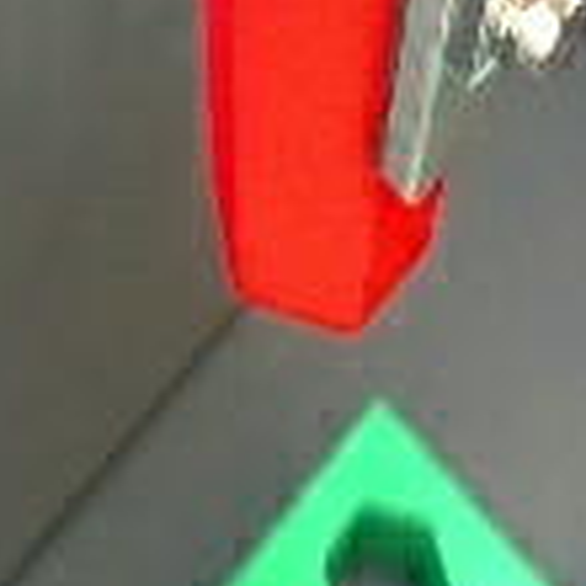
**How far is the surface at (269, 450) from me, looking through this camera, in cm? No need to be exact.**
42 cm.

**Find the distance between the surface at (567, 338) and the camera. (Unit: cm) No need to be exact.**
It's roughly 45 cm from the lens.

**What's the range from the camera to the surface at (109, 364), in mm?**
Maybe 405 mm.

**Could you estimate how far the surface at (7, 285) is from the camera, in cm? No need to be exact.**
It's 37 cm away.

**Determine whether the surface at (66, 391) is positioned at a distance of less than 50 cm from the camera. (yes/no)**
Yes

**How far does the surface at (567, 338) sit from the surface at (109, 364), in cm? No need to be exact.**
roughly 24 cm

